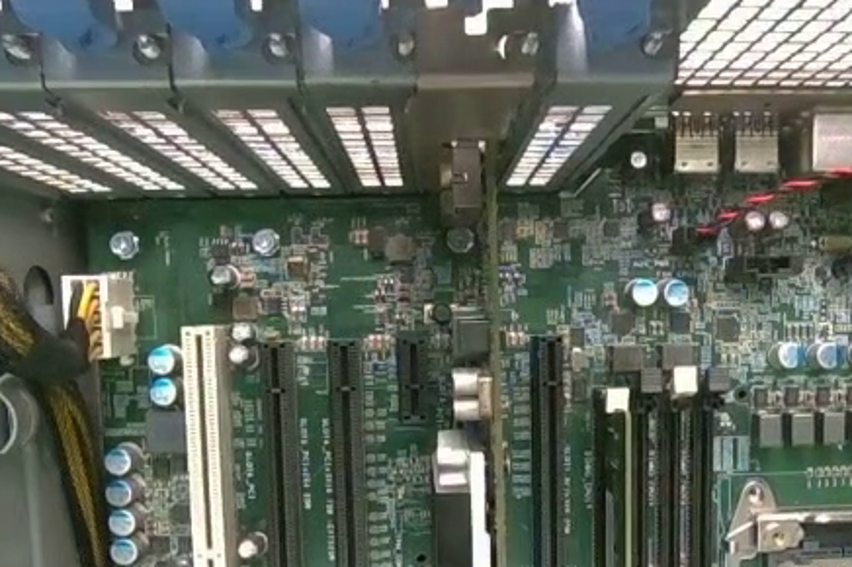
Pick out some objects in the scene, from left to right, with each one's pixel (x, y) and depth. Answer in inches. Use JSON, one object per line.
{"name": "silver cylindrical capacitor", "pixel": [120, 493], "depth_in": 8.9}
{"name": "silver cylindrical capacitor", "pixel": [122, 523], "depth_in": 9.0}
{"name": "silver cylindrical capacitor", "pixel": [126, 458], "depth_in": 8.9}
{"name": "silver cylindrical capacitor", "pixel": [163, 360], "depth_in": 8.9}
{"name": "silver cylindrical capacitor", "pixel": [784, 356], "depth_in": 9.4}
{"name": "silver cylindrical capacitor", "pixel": [821, 354], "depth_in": 9.3}

